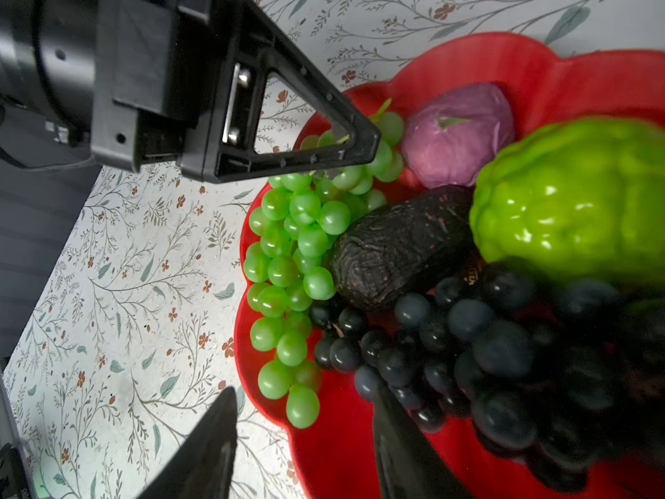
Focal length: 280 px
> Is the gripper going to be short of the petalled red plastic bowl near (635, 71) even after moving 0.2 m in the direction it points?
nope
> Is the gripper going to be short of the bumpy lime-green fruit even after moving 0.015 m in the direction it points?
yep
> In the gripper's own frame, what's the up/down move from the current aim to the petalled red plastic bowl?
0.095 m up
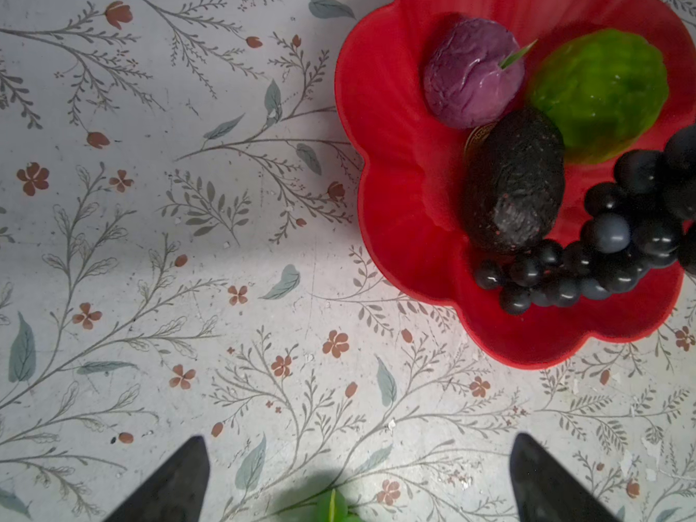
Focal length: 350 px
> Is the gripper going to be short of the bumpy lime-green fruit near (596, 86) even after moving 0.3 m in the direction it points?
nope
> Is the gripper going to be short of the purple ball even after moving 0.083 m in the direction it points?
yep
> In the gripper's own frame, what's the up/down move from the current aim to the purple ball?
0.078 m up
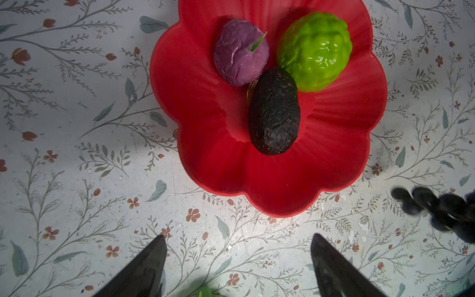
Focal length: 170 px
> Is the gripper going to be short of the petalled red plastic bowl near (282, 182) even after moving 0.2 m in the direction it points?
nope
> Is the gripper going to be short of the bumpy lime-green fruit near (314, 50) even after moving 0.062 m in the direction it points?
yep
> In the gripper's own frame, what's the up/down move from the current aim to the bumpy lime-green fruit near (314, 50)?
0.095 m up
